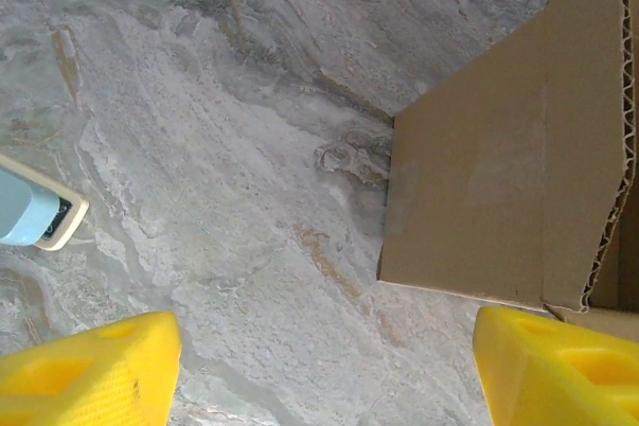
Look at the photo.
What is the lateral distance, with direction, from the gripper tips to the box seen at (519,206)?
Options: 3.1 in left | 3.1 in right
3.1 in right
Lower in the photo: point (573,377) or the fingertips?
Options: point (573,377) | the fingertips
point (573,377)
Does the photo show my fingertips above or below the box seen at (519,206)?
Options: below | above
below
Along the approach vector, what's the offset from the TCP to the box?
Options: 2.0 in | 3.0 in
3.0 in
